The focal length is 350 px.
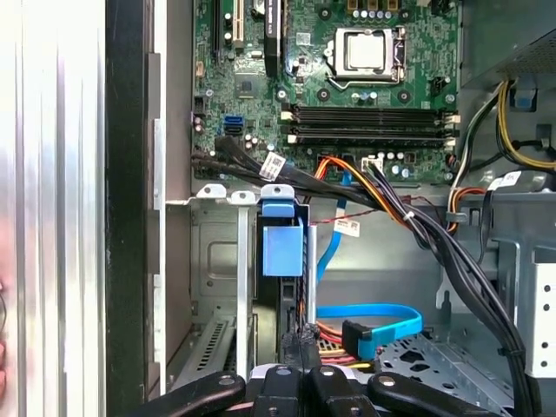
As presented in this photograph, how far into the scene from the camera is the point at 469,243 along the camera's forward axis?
0.903 ft

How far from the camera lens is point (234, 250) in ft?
1.100

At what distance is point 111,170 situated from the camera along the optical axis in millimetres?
160

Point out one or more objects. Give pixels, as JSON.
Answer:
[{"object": "blue data cable", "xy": [375, 310]}]

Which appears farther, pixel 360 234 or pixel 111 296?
pixel 360 234

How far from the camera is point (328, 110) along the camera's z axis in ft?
1.020

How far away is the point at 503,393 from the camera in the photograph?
233 mm

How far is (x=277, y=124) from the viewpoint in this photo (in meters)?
0.317

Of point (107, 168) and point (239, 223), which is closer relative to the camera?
point (107, 168)

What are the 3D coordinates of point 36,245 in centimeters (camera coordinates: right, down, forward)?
(-23.8, 3.2, 33.7)

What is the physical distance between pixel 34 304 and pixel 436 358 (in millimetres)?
380

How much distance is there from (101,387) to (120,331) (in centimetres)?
24.0

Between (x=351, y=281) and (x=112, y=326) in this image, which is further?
(x=351, y=281)

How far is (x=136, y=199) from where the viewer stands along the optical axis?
0.530 feet

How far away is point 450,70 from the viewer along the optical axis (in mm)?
319

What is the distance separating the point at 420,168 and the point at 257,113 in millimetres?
160

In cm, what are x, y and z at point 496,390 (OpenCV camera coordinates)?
(15.3, 12.3, 23.7)

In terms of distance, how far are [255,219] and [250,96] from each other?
0.557 ft
